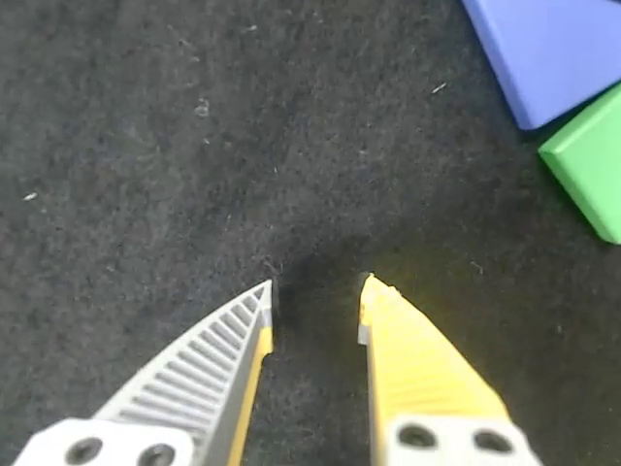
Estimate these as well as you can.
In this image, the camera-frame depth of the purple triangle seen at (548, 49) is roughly 11.2 centimetres.
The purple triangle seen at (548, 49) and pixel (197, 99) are 9.1 centimetres apart.
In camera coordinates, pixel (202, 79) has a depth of 11.8 centimetres.
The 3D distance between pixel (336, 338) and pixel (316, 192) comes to 4.5 centimetres.
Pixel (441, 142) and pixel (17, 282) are 12.8 centimetres apart.
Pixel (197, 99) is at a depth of 11.9 centimetres.
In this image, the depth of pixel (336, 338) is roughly 13.5 centimetres.
